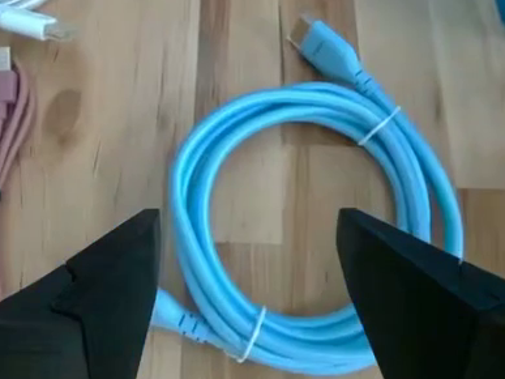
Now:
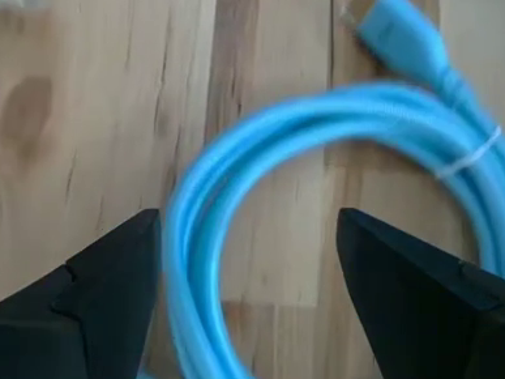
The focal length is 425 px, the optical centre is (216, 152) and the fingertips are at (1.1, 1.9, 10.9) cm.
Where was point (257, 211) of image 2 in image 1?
[234, 177]
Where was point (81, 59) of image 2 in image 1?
[101, 76]
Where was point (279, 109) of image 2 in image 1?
[245, 98]
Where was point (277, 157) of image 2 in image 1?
[245, 132]
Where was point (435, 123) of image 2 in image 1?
[354, 106]
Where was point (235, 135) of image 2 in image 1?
[215, 117]
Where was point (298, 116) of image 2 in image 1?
[258, 103]
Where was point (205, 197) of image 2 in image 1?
[195, 165]
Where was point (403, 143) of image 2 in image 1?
[335, 121]
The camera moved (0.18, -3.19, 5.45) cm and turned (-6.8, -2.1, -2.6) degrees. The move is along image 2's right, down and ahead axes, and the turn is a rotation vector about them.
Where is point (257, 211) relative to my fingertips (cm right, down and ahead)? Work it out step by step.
In image 1: (234, 177)
Lens distortion: small
Without the rotation = (234, 177) rotated by (6.8, 2.1, 2.6) degrees = (250, 128)
Parallax in y = 128 − 211 = -83 px
Pixels from centre = 128 − 152 = -24 px
Depth = (focal length × move down − pixels from centre × move ahead) / parallax = (425 × (-3.19) − (-24) × 5.45) / (-83) = (-1355.75 − (-130.8)) / (-83) = -1224.95 / (-83) = 14.8 cm
Right of the camera = (x − centre x) × depth / focal length = (257 − 216) × 14.8 / 425 = 1.4 cm
Down from the camera = (y − centre y) × depth / focal length = (211 − 152) × 14.8 / 425 = 2.1 cm
Offset = (right, down, depth) − fingertips = (1.4, 2.1, 14.8) − (1.1, 1.9, 10.9) = (0.3, 0.2, 3.9) cm
Between the fingers? no
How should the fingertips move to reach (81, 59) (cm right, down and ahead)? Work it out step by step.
In image 1: (101, 76)
Lens distortion: small
Without the rotation = (101, 76) rotated by (6.8, 2.1, 2.6) degrees = (119, 19)
Parallax in y = 19 − 59 = -40 px
Pixels from centre = 19 − 152 = -133 px
Depth = (focal length × move down − pixels from centre × move ahead) / parallax = (425 × (-3.19) − (-133) × 5.45) / (-40) = (-1355.75 − (-724.85)) / (-40) = -630.9 / (-40) = 15.8 cm
Right of the camera = (x − centre x) × depth / focal length = (81 − 216) × 15.8 / 425 = -5.0 cm
Down from the camera = (y − centre y) × depth / focal length = (59 − 152) × 15.8 / 425 = -3.5 cm
Offset = (right, down, depth) − fingertips = (-5.0, -3.5, 15.8) − (1.1, 1.9, 10.9) = (-6.1, -5.4, 4.9) cm
Between the fingers? no
